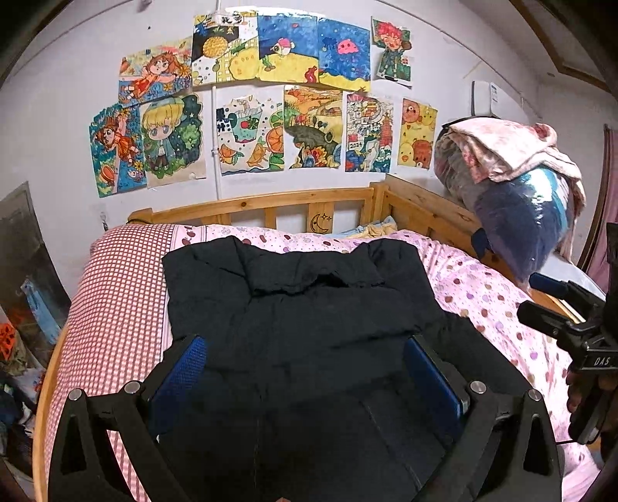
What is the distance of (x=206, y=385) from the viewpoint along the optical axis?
230 mm

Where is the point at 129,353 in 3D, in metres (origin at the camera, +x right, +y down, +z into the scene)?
(-0.244, 0.119, 0.250)

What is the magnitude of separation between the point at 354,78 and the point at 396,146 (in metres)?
0.41

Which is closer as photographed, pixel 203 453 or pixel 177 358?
pixel 177 358

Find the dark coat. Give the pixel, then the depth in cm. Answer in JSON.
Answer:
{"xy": [309, 316], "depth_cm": 31.7}

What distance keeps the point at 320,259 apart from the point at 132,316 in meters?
0.35

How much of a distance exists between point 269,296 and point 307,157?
2.537ft

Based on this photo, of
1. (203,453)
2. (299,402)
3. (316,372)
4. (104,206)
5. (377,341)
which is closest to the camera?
(203,453)

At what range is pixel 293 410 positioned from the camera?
217 mm

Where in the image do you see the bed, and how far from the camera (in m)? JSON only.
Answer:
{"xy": [115, 293], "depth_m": 0.305}

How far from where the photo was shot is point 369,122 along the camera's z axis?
0.92m

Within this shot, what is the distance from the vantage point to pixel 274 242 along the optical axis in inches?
21.66

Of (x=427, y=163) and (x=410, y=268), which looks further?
(x=427, y=163)

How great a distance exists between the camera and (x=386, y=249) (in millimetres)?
503

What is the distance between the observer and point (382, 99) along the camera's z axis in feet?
2.84

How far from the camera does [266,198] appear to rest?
91.8cm

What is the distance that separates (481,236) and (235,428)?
709 mm

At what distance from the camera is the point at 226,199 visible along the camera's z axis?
34.70 inches

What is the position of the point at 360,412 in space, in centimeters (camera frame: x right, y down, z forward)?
(6.1, 15.7, 22.1)

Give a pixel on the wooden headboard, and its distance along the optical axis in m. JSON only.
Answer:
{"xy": [270, 204], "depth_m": 0.936}
